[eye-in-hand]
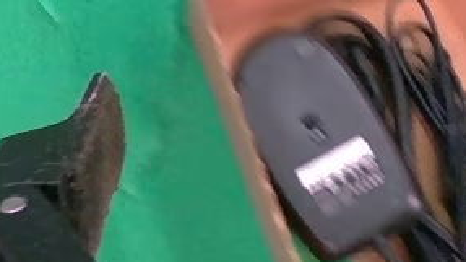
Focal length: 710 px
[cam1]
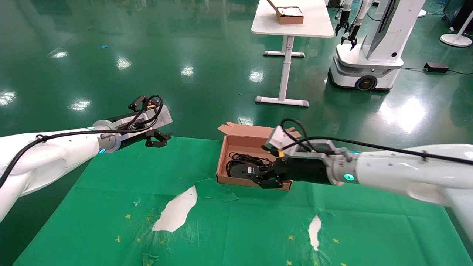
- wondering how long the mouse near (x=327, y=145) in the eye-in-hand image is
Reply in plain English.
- End to end, the mouse near (x=327, y=145) in the eye-in-hand image spans about 10.6 centimetres.
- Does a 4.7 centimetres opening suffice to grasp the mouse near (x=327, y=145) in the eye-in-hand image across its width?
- no
